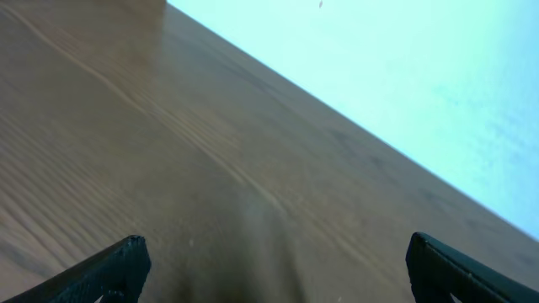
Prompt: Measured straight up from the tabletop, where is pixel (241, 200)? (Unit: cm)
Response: Roughly 0.0 centimetres

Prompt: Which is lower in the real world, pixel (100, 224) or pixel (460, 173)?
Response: Pixel (100, 224)

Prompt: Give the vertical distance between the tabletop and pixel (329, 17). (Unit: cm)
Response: Roughly 15.9 centimetres

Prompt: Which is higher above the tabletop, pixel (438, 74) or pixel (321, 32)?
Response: Pixel (438, 74)

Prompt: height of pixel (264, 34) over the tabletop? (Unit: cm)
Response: Roughly 6.9 centimetres

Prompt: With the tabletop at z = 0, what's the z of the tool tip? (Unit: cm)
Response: Roughly 16.0 centimetres

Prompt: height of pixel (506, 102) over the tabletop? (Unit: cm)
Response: Roughly 18.7 centimetres

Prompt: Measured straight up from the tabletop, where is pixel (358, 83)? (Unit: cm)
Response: Roughly 8.5 centimetres

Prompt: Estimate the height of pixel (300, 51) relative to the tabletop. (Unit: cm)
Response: Roughly 7.8 centimetres

